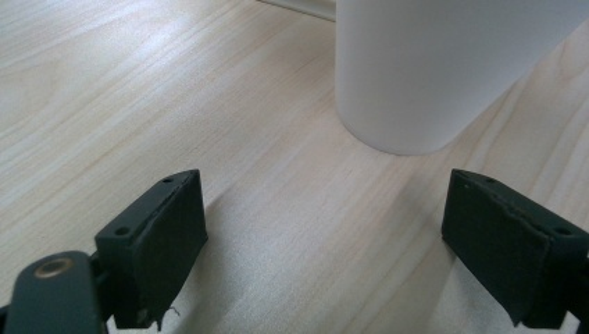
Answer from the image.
(1) The spot at pixel (229, 141) from the spot at pixel (221, 150), distance, in millimetres? A rough figure will do. Digits only.
Solution: 6
(2) depth of the spot at pixel (229, 141)
Measure in millimetres. A rough figure will do. Digits only.
Solution: 123
(3) Determine whether the spot at pixel (221, 150) is positioned farther from the camera than the spot at pixel (464, 305). Return a boolean.
Solution: true
(4) Between the spot at pixel (370, 251) and the spot at pixel (464, 305), what's the distance, in millimetres? A rough figure will do. Digits only.
Solution: 30
